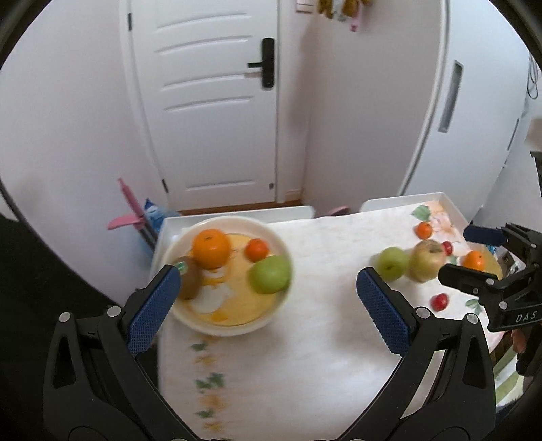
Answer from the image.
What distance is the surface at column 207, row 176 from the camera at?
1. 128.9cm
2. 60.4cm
1

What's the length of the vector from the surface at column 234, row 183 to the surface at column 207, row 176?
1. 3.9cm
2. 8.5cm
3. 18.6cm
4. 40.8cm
3

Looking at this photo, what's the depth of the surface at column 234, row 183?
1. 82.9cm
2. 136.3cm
2

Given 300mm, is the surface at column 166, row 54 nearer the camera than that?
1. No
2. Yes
1

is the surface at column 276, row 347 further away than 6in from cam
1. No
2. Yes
2

